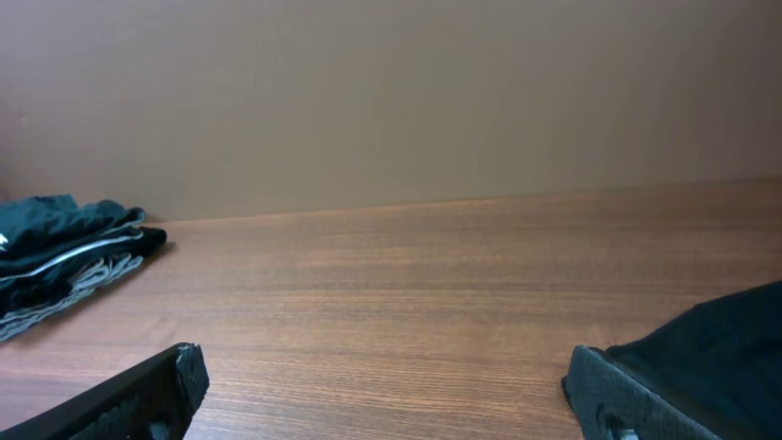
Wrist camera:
Q1. Question for the scene: gripper goes 30 centimeters ahead in its facing direction — is the dark fabric near column 710, row 355 still beyond it? Yes or no?
A1. no

Q2. The dark fabric near column 710, row 355 — left of the gripper or not? Yes or no?
A2. no

